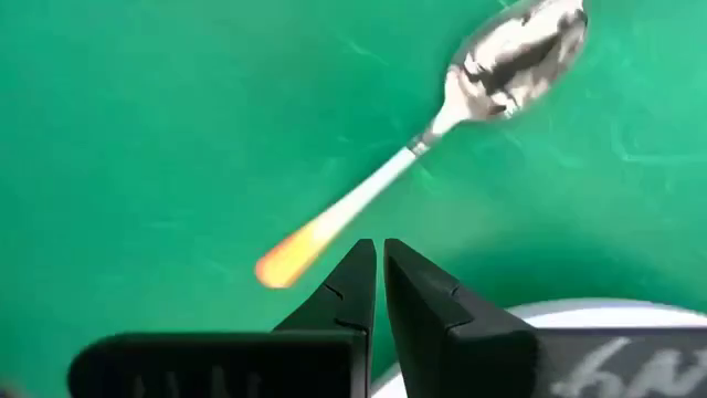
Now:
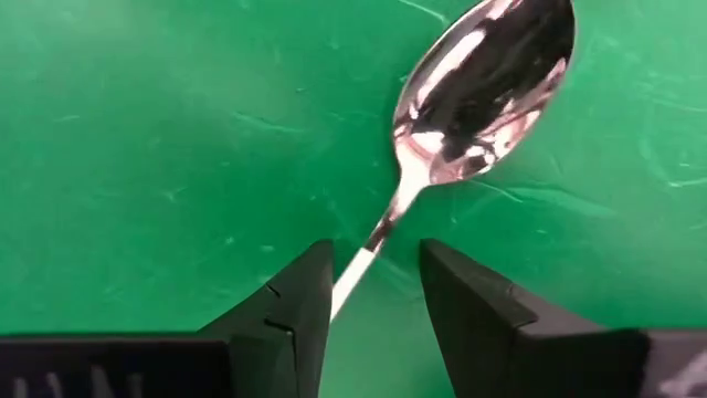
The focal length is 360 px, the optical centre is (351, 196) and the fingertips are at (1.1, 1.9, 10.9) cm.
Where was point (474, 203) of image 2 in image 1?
[491, 140]
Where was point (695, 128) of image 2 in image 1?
[651, 123]
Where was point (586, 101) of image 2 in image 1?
[585, 85]
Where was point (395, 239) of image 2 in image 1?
[431, 154]
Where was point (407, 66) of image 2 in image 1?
[468, 30]
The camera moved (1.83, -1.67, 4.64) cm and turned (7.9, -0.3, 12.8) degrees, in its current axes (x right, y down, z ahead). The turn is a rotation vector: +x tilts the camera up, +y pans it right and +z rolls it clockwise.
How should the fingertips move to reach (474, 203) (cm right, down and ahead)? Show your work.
Match in image 1: (491, 140)
Lens distortion: small
Without the rotation = (491, 140) rotated by (-7.9, 0.3, -12.8) degrees = (481, 160)
Disparity in y = 160 − 203 = -43 px
Pixels from centre = 160 − 196 = -36 px
Depth = (focal length × move down − pixels from centre × move ahead) / disparity = (360 × (-1.67) − (-36) × 4.64) / (-43) = (-601.2 − (-167.04)) / (-43) = -434.16 / (-43) = 10.1 cm
Right of the camera = (x − centre x) × depth / focal length = (474 − 351) × 10.1 / 360 = 3.5 cm
Down from the camera = (y − centre y) × depth / focal length = (203 − 196) × 10.1 / 360 = 0.2 cm
From the fingertips = (right, down, depth) − fingertips = (3.5, 0.2, 10.1) − (1.1, 1.9, 10.9) = (2.4, -1.7, -0.8) cm
Would the fingertips close on that exact spot? no
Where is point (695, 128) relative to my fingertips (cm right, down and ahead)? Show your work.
Match in image 1: (651, 123)
Lens distortion: small
Without the rotation = (651, 123) rotated by (-7.9, 0.3, -12.8) degrees = (627, 110)
Disparity in x = 627 − 695 = -68 px
Pixels from centre = 627 − 351 = 276 px
Depth = (focal length × move right − pixels from centre × move ahead) / disparity = (360 × 1.83 − 276 × 4.64) / (-68) = (658.8 − 1280.64) / (-68) = -621.84 / (-68) = 9.1 cm
Right of the camera ≈ 8.9 cm
Down from the camera ≈ -1.7 cm
From the fingertips = (right, down, depth) − fingertips = (8.9, -1.7, 9.1) − (1.1, 1.9, 10.9) = (7.8, -3.6, -1.8) cm
Would the fingertips close on that exact spot? no
